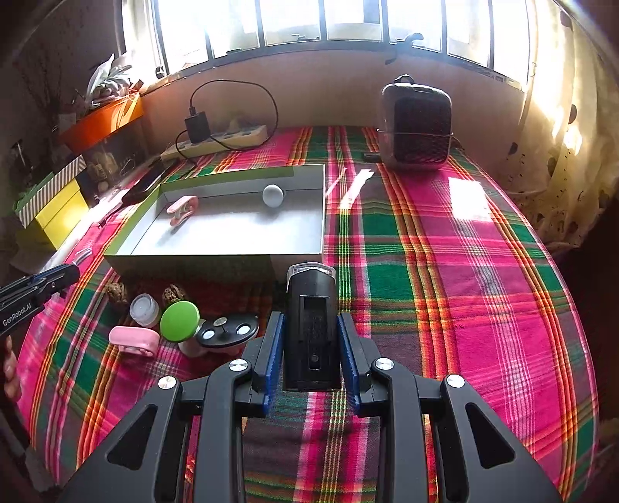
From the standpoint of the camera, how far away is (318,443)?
0.111 metres

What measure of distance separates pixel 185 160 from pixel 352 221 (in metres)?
0.418

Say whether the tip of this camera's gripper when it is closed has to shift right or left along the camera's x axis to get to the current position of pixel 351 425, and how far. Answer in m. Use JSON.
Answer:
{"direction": "right", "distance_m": 0.025}

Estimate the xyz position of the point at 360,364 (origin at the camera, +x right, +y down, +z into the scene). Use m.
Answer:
(0.018, 0.037, 0.077)

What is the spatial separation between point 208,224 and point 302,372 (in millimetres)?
220

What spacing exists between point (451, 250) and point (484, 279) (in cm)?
4.6

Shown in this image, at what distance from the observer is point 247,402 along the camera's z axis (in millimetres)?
64

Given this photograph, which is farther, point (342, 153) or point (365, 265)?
point (342, 153)

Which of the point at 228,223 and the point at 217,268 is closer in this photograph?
the point at 217,268

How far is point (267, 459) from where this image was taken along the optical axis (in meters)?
0.105

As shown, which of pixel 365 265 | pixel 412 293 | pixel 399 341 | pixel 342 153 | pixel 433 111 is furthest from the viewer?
pixel 342 153

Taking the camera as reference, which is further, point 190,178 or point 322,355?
point 190,178

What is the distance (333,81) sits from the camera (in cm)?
42.1

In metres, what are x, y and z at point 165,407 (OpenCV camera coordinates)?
(-0.044, 0.045, 0.052)

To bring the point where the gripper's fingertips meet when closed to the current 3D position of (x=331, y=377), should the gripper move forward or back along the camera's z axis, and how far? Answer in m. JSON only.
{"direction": "back", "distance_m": 0.034}

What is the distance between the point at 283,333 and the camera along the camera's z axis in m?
0.108

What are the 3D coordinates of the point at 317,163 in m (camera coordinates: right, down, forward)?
(0.014, -0.149, 0.349)

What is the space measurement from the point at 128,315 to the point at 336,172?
31.8 centimetres

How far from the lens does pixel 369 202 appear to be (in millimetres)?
266

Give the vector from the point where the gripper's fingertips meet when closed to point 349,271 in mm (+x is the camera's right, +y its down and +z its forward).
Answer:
(34, -26, 71)

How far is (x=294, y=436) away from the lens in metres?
0.115

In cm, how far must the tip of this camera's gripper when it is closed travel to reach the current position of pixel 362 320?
5.5

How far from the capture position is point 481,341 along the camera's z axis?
0.139m

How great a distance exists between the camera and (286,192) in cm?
28.9

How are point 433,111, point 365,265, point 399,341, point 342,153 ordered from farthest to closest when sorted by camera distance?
point 342,153 > point 433,111 > point 365,265 > point 399,341

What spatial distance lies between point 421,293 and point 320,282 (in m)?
0.106

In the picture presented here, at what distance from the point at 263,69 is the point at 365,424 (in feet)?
2.053
